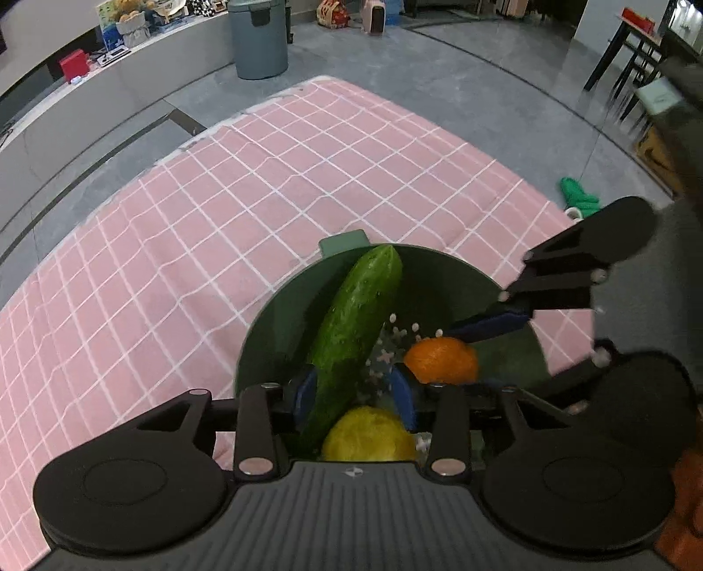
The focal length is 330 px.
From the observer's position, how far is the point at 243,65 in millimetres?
1139

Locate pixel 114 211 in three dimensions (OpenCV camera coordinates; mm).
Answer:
(-301, -100, 322)

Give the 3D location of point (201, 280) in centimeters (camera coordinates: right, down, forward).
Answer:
(-14.4, -1.0, 28.8)

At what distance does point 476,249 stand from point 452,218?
0.044 m

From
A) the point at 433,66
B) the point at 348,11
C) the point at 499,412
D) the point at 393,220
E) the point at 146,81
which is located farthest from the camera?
the point at 348,11

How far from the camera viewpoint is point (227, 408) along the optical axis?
9.3cm

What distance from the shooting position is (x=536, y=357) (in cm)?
19.3

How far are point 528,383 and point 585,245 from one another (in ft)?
0.361

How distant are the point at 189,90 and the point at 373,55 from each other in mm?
931

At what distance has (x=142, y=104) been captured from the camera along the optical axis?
3.555ft

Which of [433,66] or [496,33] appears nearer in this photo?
[433,66]

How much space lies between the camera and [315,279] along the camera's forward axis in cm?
21.1

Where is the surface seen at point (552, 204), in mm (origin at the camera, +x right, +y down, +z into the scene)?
(263, -114, 365)

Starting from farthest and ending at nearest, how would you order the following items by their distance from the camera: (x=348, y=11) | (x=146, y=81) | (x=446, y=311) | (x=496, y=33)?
(x=496, y=33) → (x=348, y=11) → (x=146, y=81) → (x=446, y=311)

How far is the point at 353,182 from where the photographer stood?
35.3 centimetres

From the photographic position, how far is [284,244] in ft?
1.018

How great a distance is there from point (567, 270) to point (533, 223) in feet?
0.783

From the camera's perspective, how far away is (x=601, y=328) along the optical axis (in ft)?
0.322

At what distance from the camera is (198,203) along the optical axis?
331 millimetres

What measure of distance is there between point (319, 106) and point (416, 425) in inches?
17.97

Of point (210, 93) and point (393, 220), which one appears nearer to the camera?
point (393, 220)

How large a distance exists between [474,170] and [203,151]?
1.158ft

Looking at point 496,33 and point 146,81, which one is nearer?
point 146,81
